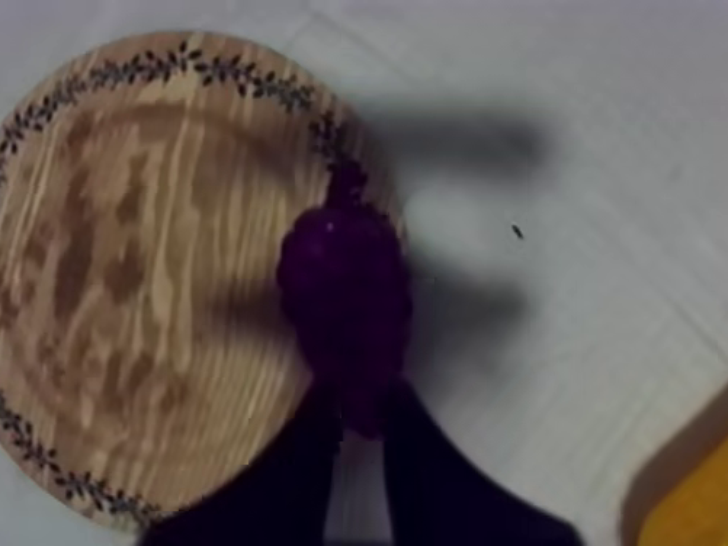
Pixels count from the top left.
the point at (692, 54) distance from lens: 30.0 cm
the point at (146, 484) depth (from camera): 30.2 cm
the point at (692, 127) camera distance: 29.9 cm
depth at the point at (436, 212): 30.4 cm
